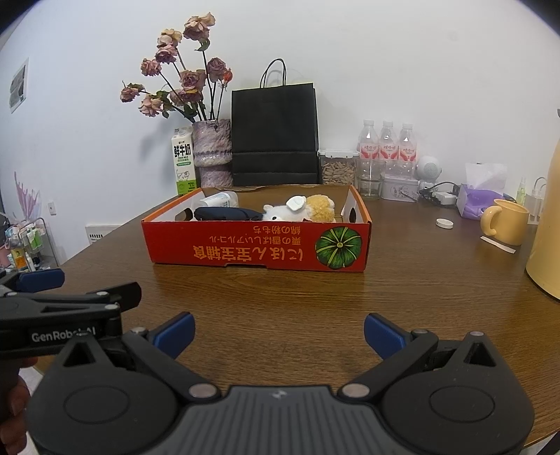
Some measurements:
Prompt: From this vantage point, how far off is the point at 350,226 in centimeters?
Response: 30.8cm.

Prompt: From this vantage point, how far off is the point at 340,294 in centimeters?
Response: 30.0cm.

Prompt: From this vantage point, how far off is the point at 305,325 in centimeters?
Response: 25.6cm.

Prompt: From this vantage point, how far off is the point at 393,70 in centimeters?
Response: 61.8cm.

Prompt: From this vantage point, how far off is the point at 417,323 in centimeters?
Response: 24.2cm.

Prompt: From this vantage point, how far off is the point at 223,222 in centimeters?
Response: 33.0cm.

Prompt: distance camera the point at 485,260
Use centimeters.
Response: 34.6cm.

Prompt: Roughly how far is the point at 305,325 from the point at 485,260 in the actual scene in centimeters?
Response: 34.7cm.

